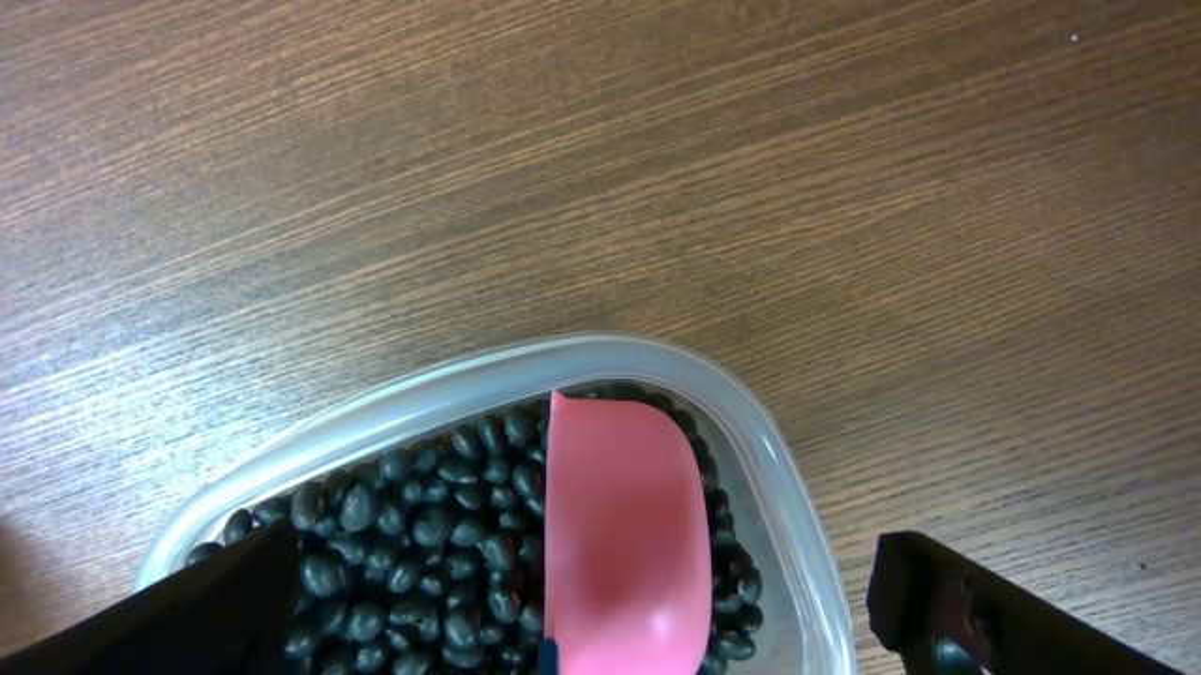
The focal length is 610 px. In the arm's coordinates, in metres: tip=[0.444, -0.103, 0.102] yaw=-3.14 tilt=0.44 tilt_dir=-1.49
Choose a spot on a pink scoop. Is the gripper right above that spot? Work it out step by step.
Pink scoop: at (627, 525)
Where the gripper would land: (600, 498)
Gap right in the image ≈ 0.006 m
Gap up in the image ≈ -0.005 m
Image right, in the arm's axes = (cos(yaw), sin(yaw)) = (cos(-3.14), sin(-3.14)) = (-1.000, -0.002)
Image up, in the arm's axes = (-sin(yaw), cos(yaw)) = (0.002, -1.000)
Move = gap right × image right + gap up × image up = 0.006 × (-1.000, -0.002) + (-0.005) × (0.002, -1.000) = (-0.006, 0.005) m
New position = tip + move = (0.444, -0.103) + (-0.006, 0.005) = (0.438, -0.098) m
Length of the move = √((-0.006)² + 0.005²) = 0.008 m
Lined up (within 0.02 m)? 0.008 < 0.02, so yes
